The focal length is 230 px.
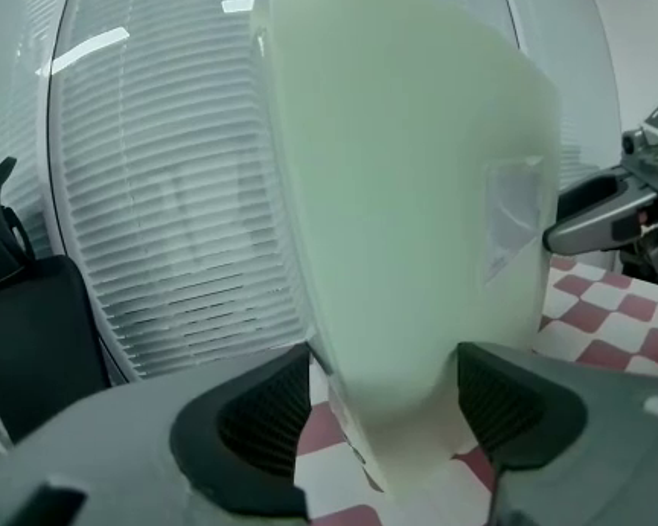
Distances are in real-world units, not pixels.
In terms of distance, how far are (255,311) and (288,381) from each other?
15.15 inches

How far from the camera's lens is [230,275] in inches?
16.07

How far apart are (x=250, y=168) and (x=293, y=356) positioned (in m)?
0.354

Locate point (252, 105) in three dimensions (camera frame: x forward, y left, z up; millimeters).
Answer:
(329, 137, 248)

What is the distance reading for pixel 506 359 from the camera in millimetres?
57

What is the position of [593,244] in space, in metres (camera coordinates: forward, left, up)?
(0.101, -0.195, 0.008)

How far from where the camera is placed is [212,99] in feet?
1.031

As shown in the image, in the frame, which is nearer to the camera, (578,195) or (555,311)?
(578,195)

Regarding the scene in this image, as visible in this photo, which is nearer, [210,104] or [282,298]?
[210,104]

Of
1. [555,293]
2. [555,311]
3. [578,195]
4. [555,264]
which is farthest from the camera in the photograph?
[555,264]

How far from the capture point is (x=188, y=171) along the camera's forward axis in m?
0.344

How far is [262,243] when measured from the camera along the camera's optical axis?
15.87 inches

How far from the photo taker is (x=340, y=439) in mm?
236

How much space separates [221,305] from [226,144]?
0.276m

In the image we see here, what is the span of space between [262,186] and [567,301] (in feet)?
1.901

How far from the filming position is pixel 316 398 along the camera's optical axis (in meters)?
0.300

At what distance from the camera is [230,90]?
314mm

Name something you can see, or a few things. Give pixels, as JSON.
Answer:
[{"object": "box", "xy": [402, 202]}]
